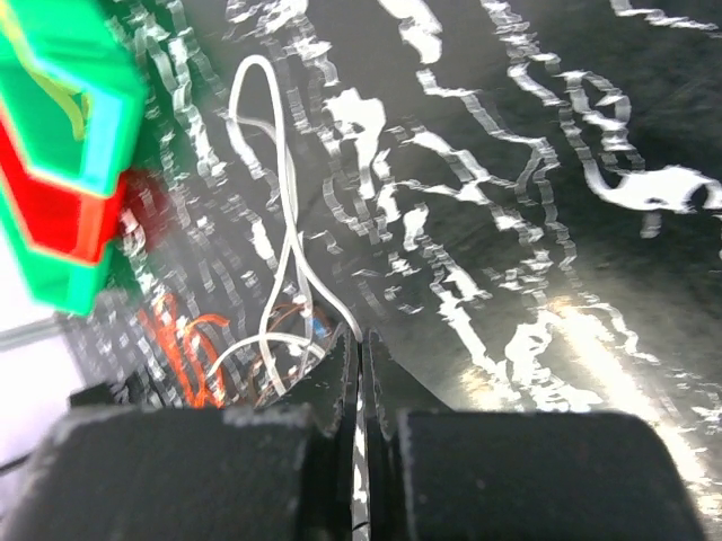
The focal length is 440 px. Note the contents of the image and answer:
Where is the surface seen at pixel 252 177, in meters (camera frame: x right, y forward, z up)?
(-0.079, 0.307, 0.068)

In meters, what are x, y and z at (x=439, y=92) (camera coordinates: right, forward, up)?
(0.033, 0.195, 0.081)

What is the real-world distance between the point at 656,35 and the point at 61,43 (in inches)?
15.73

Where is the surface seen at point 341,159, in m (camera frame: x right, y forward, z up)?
(-0.013, 0.245, 0.064)

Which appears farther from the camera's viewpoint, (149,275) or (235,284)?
(149,275)

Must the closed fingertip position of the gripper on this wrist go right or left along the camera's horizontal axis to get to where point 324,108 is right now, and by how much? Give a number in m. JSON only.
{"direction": "left", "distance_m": 0.021}

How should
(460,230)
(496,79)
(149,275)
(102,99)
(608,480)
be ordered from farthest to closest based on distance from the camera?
(149,275) → (102,99) → (460,230) → (496,79) → (608,480)

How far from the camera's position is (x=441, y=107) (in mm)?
196

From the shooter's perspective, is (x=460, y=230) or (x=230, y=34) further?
(x=230, y=34)

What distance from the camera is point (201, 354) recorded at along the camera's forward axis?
0.435 meters

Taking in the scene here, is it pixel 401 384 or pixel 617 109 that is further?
pixel 617 109

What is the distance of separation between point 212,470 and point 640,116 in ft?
0.556

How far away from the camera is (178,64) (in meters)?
0.336

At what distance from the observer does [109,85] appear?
0.344 metres

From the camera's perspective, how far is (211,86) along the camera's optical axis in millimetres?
314

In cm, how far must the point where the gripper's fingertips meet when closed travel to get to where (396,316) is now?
9.7

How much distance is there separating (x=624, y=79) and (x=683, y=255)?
0.206 feet

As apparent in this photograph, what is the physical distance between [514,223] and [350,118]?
10.5 cm

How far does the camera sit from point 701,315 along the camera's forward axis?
14.9cm

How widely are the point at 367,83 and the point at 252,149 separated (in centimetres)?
11.1

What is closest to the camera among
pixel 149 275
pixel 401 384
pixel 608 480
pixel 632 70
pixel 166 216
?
pixel 608 480

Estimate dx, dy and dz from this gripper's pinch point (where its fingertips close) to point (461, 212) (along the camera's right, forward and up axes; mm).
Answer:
(46, 52, 48)

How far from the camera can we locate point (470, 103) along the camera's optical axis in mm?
186

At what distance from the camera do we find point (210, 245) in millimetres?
369

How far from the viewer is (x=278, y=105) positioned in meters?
0.270

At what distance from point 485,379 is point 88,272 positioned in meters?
0.492

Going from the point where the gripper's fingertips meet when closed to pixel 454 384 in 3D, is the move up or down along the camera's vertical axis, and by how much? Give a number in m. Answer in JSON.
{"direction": "down", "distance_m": 0.037}
